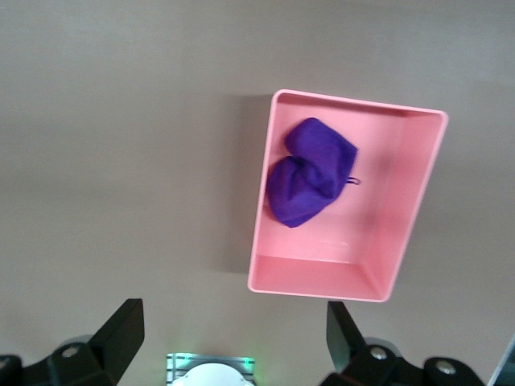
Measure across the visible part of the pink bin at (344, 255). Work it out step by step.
Actual size ≈ 25.4 cm
Edges: (261, 189), (417, 211)
Apparent size = sqrt((417 - 261)^2 + (211 - 189)^2) = 158 px
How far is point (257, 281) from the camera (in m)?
0.53
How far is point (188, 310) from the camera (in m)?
0.65
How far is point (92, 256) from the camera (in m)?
0.60
